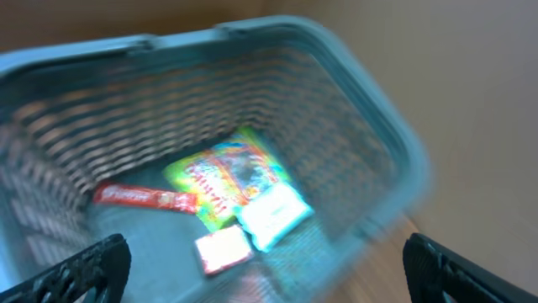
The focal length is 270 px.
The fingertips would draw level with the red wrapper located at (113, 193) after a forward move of 28.1cm.
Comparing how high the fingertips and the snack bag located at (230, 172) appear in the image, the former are lower.
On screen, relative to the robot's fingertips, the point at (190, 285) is lower.
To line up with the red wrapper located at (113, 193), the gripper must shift left.
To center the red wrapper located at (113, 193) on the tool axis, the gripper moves 24.5cm left and 17.2cm down.
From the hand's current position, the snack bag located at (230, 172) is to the left.
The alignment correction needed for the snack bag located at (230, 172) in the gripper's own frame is 7.0cm left and 17.7cm down.
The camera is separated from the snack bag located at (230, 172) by 49.3cm.
